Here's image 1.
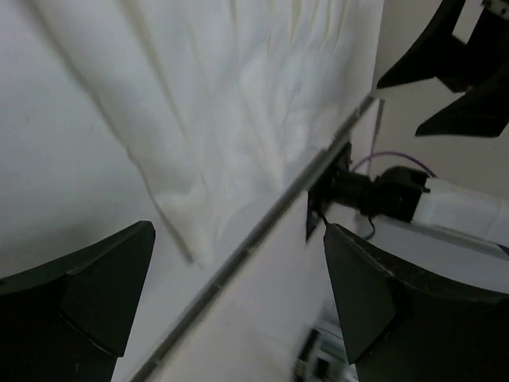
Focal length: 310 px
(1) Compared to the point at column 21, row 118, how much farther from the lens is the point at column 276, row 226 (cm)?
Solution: 27.3
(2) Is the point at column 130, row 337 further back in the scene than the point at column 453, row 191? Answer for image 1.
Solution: no
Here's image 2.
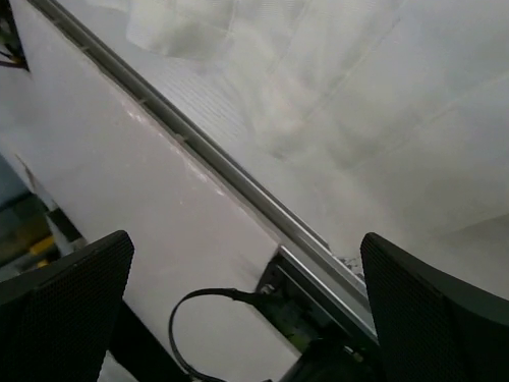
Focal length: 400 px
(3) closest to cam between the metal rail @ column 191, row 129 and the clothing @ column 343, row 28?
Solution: clothing
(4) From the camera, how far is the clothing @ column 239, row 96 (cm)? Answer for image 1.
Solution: 25.7
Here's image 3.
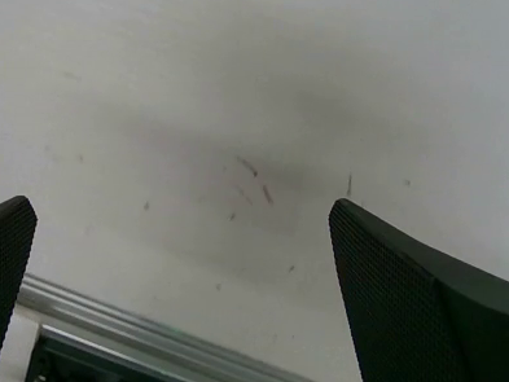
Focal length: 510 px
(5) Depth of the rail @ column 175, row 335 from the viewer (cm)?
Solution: 36.8
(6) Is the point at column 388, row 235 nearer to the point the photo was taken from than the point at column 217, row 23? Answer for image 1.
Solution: no
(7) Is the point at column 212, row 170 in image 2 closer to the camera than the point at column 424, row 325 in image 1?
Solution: no
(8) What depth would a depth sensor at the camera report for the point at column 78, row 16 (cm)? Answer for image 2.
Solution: 36.8
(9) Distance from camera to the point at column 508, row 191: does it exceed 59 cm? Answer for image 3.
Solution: no
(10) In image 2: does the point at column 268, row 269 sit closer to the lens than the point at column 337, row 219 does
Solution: no
